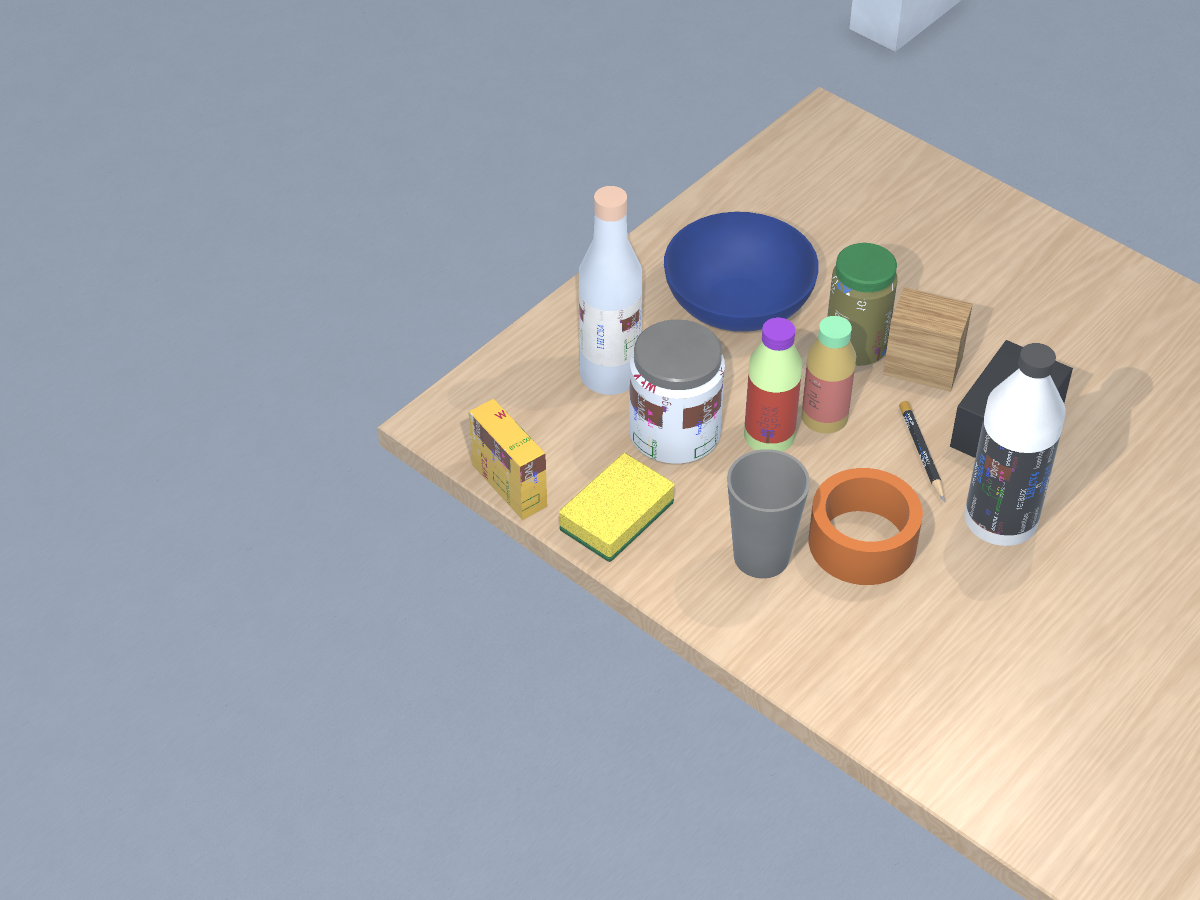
Operator: How far back from the lens is the bottle at pixel <773, 388> in centimeters? Leave out the unit.
Robot: 187
Operator: How much further from the lens than point <867, 294> is point <394, 177> in centimeters? Leave out the unit.
Robot: 145
Operator: Depth-wise, which is further back, the sponge at pixel <616, 507> or point <217, 569>?
Robot: point <217, 569>
Operator: distance from camera to the jar at pixel <676, 391> in centimeters? Leave out the unit.
Robot: 186
